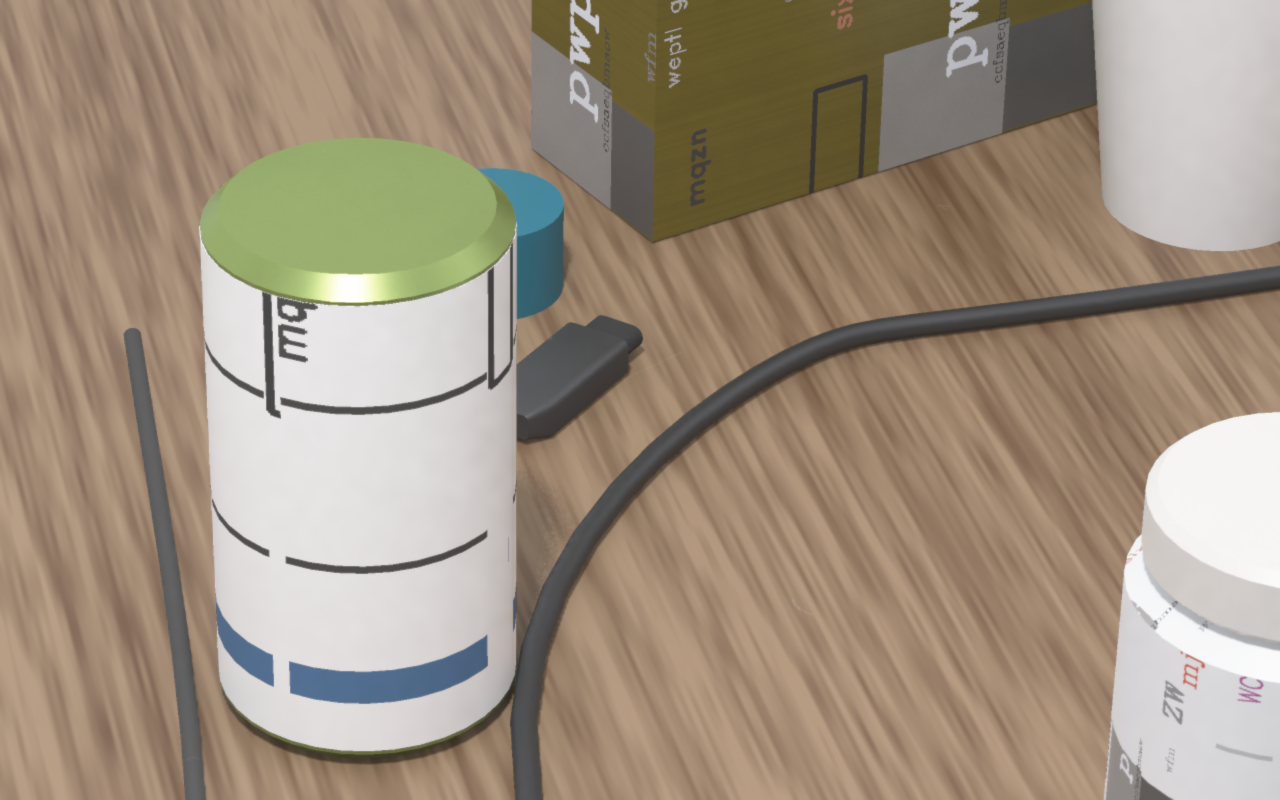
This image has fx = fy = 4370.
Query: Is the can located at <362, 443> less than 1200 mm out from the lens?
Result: yes
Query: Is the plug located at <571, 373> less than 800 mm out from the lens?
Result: no
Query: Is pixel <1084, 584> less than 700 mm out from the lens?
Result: no
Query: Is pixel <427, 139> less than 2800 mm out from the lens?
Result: yes
